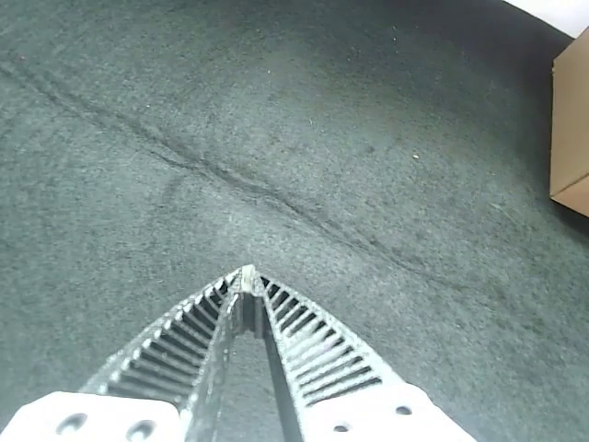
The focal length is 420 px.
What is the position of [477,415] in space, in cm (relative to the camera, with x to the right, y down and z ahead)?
(8.4, 8.9, 18.4)

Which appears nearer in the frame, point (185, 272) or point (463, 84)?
point (185, 272)

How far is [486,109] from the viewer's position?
0.885 ft

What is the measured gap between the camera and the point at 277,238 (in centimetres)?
18.8

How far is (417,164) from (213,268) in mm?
128

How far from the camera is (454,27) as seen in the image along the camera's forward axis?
295mm

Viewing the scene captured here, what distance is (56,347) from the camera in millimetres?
151

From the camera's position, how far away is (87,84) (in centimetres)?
20.5

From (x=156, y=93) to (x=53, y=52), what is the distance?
2.10 inches

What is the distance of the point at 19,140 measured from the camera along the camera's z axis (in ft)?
0.598

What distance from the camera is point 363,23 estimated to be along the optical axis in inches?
10.58

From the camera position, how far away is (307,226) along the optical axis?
0.637 feet

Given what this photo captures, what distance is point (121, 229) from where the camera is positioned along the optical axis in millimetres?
176

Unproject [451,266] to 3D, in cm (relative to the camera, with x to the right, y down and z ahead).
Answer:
(8.3, 2.7, 21.2)

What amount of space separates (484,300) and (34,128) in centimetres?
22.8

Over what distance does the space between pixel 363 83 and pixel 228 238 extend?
12.9 centimetres

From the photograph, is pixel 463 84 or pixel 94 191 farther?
pixel 463 84

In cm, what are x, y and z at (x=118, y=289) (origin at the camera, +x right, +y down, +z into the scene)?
(-6.6, 3.0, 16.5)

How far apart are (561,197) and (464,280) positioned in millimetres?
102

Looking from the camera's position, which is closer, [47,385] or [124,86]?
[47,385]

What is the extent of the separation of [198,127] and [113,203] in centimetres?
5.3
